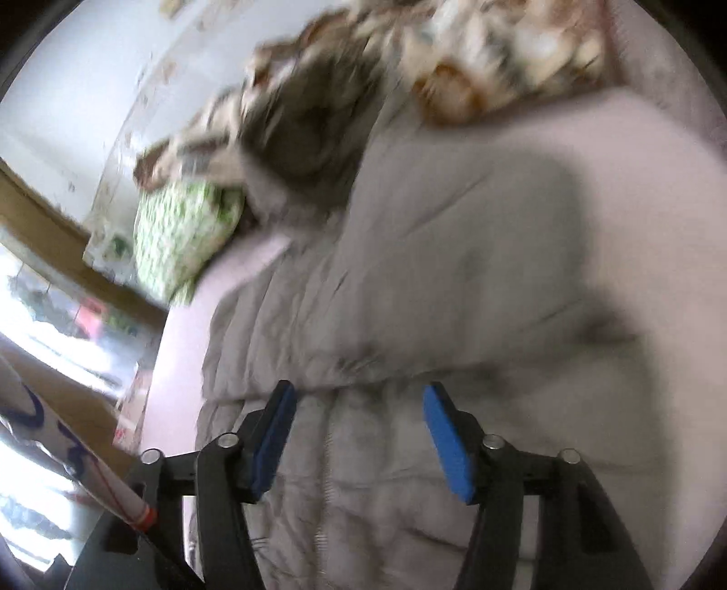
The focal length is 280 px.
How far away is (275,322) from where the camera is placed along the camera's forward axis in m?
0.34

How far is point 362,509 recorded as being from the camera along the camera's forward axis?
176 mm

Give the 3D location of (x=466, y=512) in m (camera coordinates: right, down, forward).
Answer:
(0.069, 0.126, 0.135)

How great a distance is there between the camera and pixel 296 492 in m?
0.22

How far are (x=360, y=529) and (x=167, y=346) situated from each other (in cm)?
78.0

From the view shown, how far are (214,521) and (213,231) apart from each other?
590mm

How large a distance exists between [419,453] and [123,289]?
1.33 m

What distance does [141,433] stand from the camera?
2.044ft

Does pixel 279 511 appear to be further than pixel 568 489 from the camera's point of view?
Yes

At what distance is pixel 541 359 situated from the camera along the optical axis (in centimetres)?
15.7

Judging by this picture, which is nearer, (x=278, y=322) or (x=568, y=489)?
(x=568, y=489)

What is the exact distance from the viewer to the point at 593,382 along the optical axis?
124 mm

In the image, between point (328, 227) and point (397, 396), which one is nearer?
point (397, 396)

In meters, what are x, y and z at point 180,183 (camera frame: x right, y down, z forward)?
(-0.391, -0.285, 0.469)

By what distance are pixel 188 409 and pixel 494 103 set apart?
0.76m

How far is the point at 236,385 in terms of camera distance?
0.33 metres

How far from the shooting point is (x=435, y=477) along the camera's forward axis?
160mm
